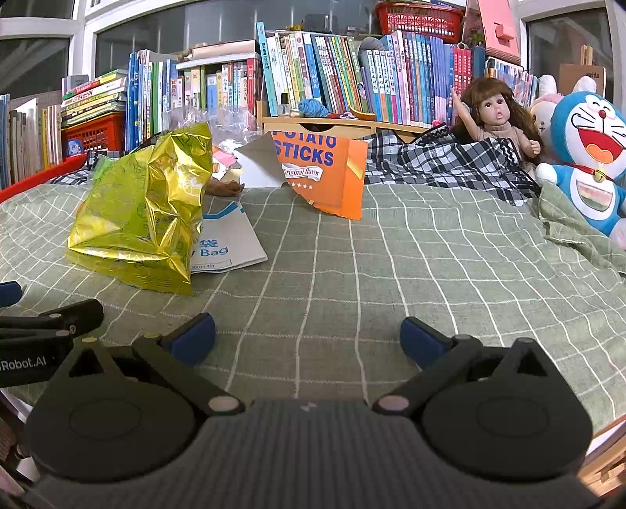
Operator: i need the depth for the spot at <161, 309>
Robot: 15.9 cm
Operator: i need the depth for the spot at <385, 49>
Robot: 51.4 cm
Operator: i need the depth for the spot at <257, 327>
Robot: 15.1 cm
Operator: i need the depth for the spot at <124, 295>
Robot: 16.7 cm
